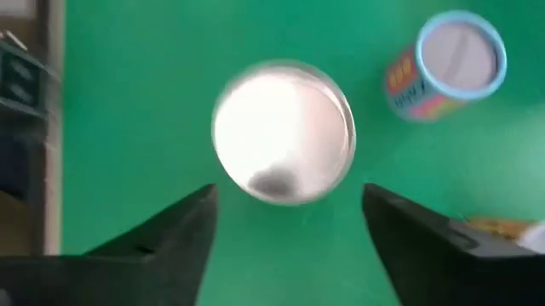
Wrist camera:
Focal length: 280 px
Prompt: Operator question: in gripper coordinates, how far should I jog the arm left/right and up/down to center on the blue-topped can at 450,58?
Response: right 0.113 metres, up 0.049 metres

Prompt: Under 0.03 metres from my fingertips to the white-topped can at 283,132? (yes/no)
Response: no

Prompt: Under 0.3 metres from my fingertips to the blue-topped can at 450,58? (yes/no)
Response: yes

